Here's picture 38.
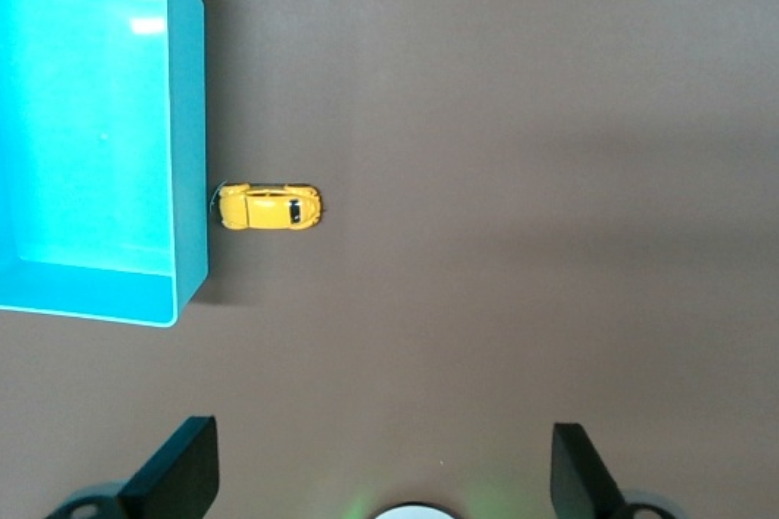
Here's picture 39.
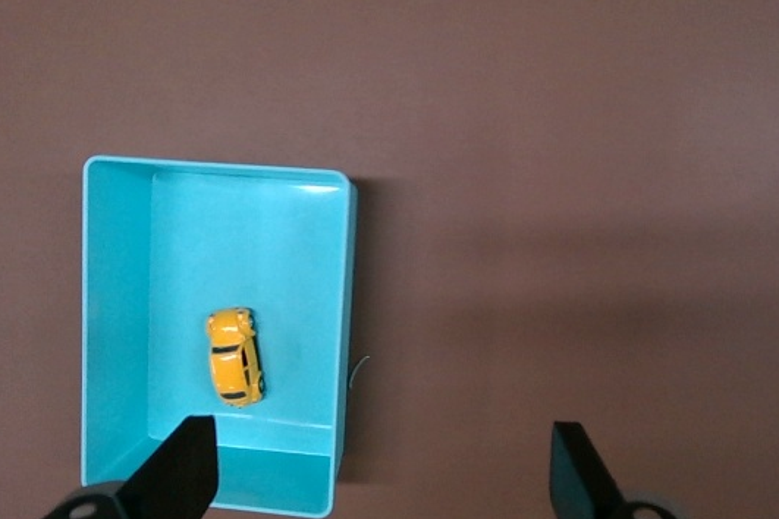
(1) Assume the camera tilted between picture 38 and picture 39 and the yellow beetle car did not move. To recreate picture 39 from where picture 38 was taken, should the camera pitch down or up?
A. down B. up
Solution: B
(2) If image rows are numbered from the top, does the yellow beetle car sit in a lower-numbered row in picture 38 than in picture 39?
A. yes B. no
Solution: A
